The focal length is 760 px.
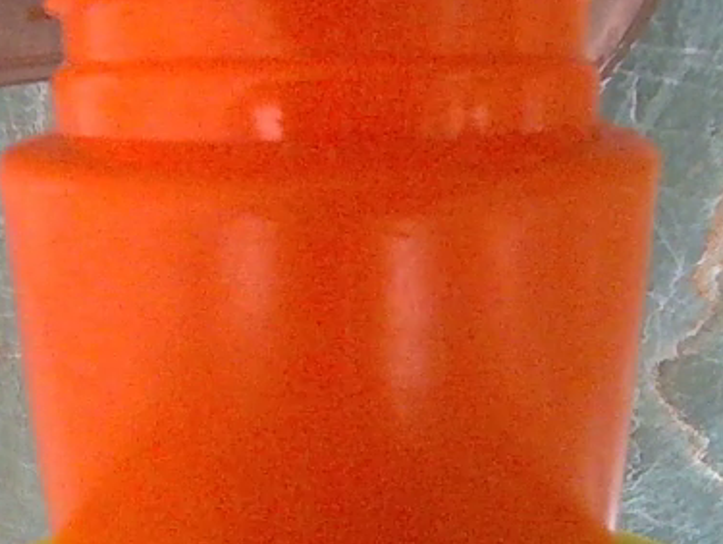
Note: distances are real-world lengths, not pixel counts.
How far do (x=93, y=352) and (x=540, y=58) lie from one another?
38mm

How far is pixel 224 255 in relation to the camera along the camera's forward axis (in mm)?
48

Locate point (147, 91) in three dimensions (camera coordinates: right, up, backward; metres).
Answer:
(-0.015, 0.012, -0.051)

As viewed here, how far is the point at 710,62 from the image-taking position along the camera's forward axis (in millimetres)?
99

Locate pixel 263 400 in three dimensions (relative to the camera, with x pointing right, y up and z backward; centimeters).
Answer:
(-0.7, -0.9, -5.0)

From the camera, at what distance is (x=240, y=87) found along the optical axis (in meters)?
0.05

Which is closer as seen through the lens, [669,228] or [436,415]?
[436,415]

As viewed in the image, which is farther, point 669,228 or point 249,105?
point 669,228

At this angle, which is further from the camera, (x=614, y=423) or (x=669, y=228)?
(x=669, y=228)

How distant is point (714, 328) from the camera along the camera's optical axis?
125 millimetres

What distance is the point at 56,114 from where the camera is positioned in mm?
60

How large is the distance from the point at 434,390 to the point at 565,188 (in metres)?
0.02

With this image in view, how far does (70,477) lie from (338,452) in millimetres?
23

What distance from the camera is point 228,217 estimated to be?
0.05 metres

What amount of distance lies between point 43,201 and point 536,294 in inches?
1.39

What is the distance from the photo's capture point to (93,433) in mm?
55

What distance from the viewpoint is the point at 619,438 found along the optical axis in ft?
0.21

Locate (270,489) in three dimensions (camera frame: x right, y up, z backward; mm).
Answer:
(-6, -15, -52)

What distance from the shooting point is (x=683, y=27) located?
97mm
